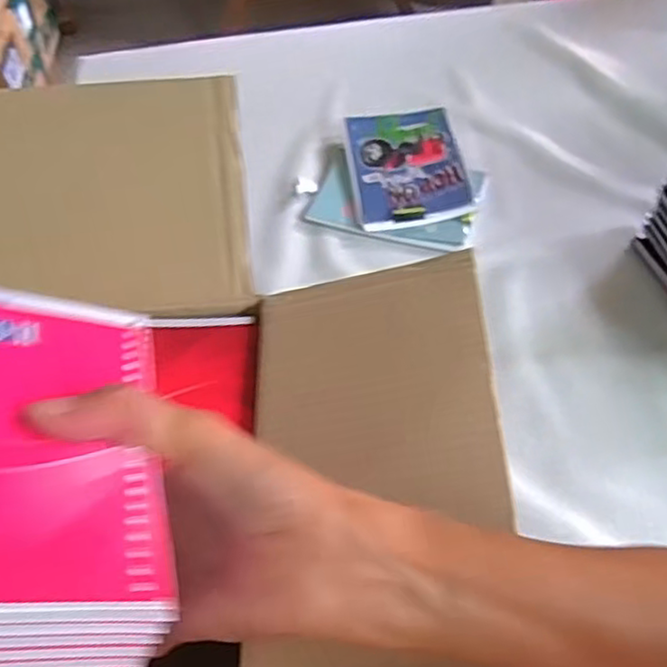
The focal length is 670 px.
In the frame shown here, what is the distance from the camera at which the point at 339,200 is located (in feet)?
3.20

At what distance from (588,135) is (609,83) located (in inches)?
6.75

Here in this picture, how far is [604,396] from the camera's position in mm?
748

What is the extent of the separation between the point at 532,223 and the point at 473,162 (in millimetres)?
155

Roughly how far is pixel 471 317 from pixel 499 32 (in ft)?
3.58

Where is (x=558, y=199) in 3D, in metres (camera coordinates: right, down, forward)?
(0.311, -0.176, 0.958)

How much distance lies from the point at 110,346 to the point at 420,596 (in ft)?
0.51

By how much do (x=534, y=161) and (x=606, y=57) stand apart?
0.37 meters

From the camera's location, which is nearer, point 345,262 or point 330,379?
point 330,379

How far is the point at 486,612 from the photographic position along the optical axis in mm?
224

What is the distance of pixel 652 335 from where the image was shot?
817 millimetres

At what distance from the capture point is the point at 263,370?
1.367 ft

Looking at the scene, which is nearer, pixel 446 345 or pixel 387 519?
pixel 387 519

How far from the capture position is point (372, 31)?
1315mm

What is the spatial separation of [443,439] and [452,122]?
855 millimetres

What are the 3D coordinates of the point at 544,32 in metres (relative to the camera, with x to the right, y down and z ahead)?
(0.392, -0.539, 1.330)

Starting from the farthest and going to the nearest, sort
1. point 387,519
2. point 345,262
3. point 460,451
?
point 345,262 → point 460,451 → point 387,519

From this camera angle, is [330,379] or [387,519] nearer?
[387,519]

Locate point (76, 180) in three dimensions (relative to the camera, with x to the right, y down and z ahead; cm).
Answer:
(-17.6, -10.0, 48.7)

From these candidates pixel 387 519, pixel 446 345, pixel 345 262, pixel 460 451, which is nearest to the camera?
pixel 387 519

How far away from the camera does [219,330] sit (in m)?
0.44

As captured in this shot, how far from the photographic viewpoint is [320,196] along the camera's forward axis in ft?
3.25

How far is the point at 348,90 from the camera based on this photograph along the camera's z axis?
1150 millimetres
